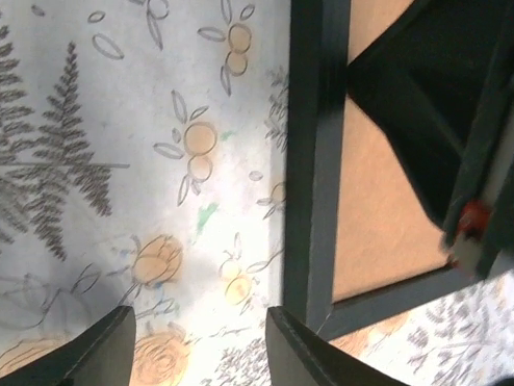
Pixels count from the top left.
Is the plain brown fibreboard backing board at pixel column 390, row 252 to the gripper's left or to its right?
Answer: Right, no doubt.
fingertips to the plain brown fibreboard backing board at pixel column 390, row 252, forward component along the tool axis only? [centimeters]
Answer: Approx. 5.7 cm.
